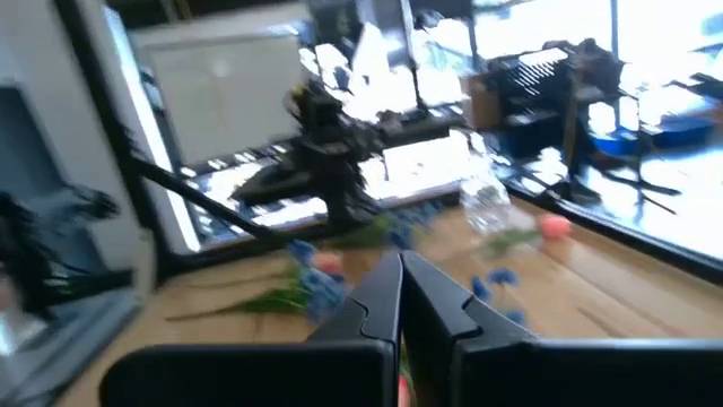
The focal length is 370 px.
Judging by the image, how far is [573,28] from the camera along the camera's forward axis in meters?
3.576

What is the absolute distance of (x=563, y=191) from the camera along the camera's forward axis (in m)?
0.687

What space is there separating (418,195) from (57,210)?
74.8cm

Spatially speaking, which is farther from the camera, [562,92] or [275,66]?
[275,66]

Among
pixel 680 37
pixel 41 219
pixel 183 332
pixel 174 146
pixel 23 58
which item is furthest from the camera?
pixel 680 37

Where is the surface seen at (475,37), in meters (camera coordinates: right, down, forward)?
(1.011, -1.605, 3.499)

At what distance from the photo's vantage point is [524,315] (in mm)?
390

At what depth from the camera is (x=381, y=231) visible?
2.179ft

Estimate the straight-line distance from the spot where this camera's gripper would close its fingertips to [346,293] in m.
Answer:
0.405

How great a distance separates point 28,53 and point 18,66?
10.2cm

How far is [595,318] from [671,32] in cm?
445.4

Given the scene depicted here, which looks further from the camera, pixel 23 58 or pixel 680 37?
pixel 680 37

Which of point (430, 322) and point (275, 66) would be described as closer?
point (430, 322)

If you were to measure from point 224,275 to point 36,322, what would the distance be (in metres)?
0.343

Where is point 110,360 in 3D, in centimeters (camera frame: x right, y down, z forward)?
(-34.4, 20.5, 48.0)

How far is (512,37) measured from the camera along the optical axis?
355.1cm

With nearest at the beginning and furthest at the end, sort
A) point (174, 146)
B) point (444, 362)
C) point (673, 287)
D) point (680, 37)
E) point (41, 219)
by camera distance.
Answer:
point (444, 362) < point (673, 287) < point (41, 219) < point (174, 146) < point (680, 37)

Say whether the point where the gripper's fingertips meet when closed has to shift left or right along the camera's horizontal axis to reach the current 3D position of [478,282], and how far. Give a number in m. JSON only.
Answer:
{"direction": "right", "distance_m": 0.101}

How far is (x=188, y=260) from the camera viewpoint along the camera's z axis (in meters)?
0.747

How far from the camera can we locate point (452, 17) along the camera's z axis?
341.2 cm

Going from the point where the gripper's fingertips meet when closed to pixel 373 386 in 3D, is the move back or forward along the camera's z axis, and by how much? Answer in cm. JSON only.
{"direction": "back", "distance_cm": 7.4}

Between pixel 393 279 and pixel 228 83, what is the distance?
3219mm

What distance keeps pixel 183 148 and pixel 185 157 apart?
75 mm

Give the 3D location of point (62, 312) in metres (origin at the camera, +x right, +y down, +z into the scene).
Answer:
(-0.576, 0.201, 0.680)

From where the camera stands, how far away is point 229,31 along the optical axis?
9.363ft

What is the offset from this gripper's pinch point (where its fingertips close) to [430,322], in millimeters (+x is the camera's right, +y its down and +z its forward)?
(1, 4, -40)

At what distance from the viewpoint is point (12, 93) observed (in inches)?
90.37
